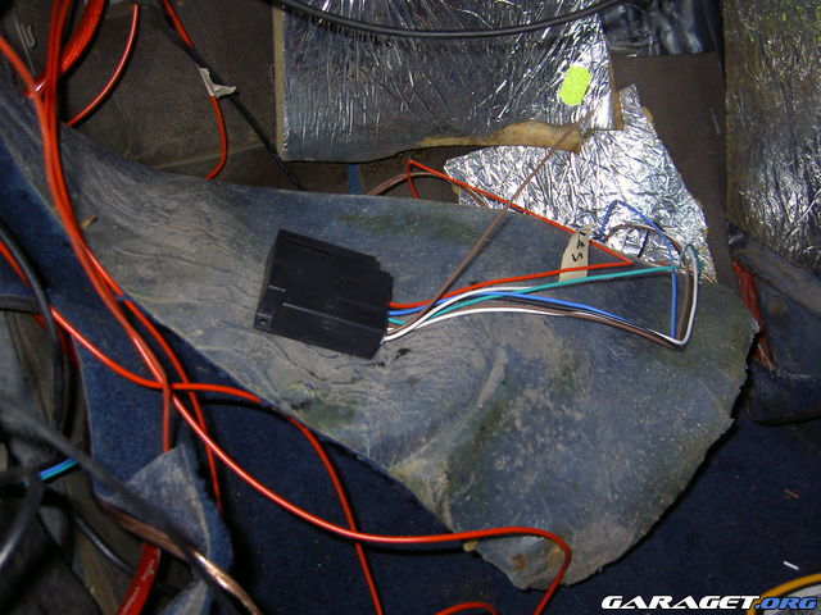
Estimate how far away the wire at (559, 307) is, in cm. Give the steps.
Edge pixels: (384, 336), (692, 334)
Actual size ~ 19.6 cm
Size in the image = sqrt((692 - 384)**2 + (336 - 334)**2) = 308 px
Focal length ~ 900 px
Distance = focal length * actual size / size in the image = 900 * 19.6 / 308 = 57.3 cm
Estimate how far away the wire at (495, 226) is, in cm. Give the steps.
Edge pixels: (389, 307), (612, 251)
Actual size ~ 15.3 cm
Size in the image = sqrt((612 - 389)**2 + (307 - 251)**2) = 230 px
Distance = focal length * actual size / size in the image = 900 * 15.3 / 230 = 59.9 cm
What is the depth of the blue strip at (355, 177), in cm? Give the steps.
Edge pixels: (352, 164), (356, 194)
Actual size ~ 2.2 cm
Size in the image = sqrt((356 - 352)**2 + (194 - 164)**2) = 30 px
Distance = focal length * actual size / size in the image = 900 * 2.2 / 30 = 66.0 cm
